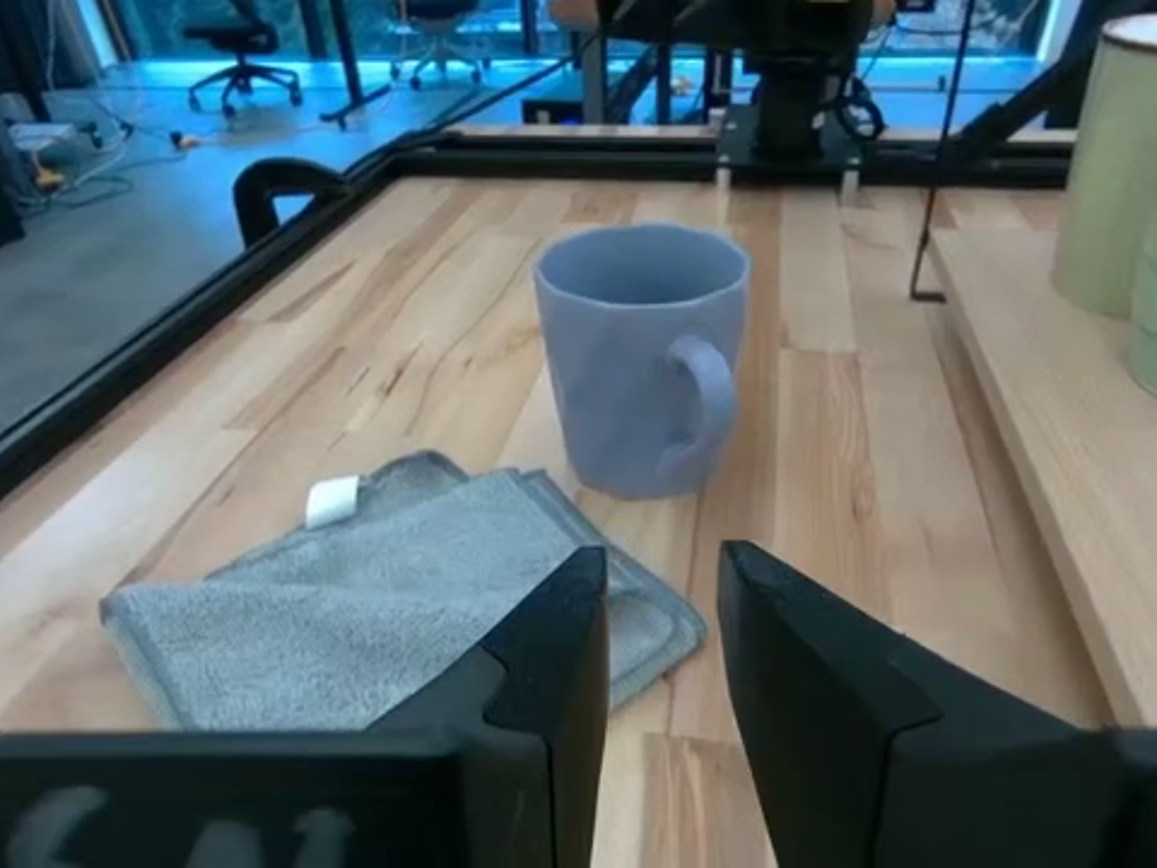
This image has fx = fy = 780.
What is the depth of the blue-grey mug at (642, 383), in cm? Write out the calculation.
True size ≈ 12.4 cm
Opposite edges: (642, 225), (642, 495)
Size in the image = 495 − 225 = 270 px
Depth = focal length × true size / size in the image = 780 × 12.4 / 270 = 35.8 cm
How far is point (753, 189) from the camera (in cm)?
68.6
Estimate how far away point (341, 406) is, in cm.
42.7
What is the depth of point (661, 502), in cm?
35.1
